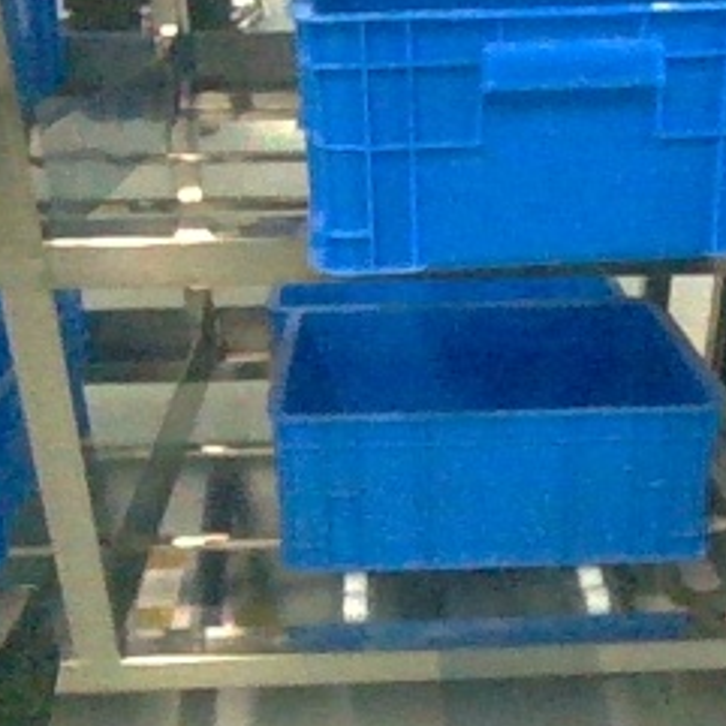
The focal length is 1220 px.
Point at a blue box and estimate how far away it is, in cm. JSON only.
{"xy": [444, 435], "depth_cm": 111.2}
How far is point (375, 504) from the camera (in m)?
1.142
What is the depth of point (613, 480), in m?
1.143
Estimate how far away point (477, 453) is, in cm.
112.2
